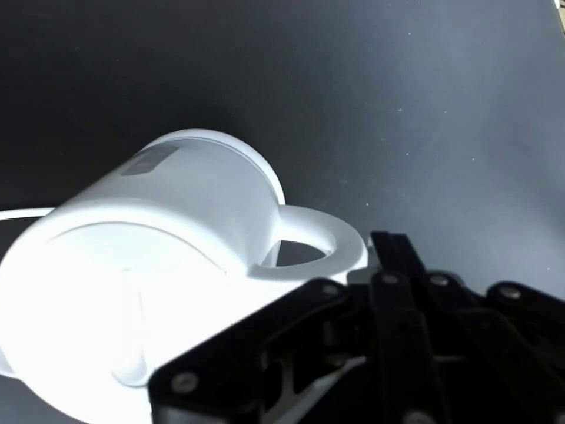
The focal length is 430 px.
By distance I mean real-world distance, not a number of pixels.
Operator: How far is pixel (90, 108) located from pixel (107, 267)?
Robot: 20.3 cm
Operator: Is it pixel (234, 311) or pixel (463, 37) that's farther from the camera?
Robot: pixel (463, 37)
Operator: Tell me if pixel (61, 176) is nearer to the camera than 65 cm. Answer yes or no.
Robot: yes
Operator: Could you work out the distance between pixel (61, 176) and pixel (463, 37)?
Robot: 33.9 cm
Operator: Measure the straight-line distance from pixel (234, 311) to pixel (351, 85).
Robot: 21.5 cm
